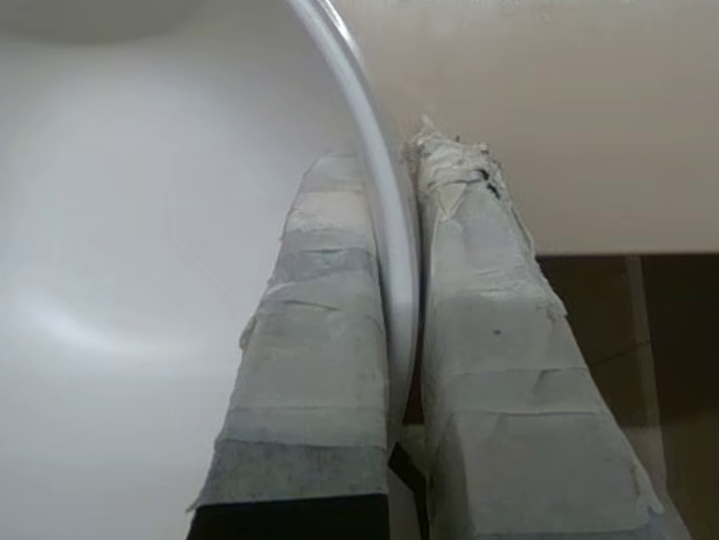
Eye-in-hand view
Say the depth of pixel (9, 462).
0.155 m.
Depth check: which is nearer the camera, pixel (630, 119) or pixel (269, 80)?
Pixel (269, 80).
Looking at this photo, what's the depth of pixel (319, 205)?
0.115 m.
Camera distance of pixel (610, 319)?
1.130 m.
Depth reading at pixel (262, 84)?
0.149 m.
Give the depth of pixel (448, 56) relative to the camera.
0.228 m.
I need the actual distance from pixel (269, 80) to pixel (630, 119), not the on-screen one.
0.116 m.
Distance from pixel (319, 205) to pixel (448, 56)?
0.127 m.
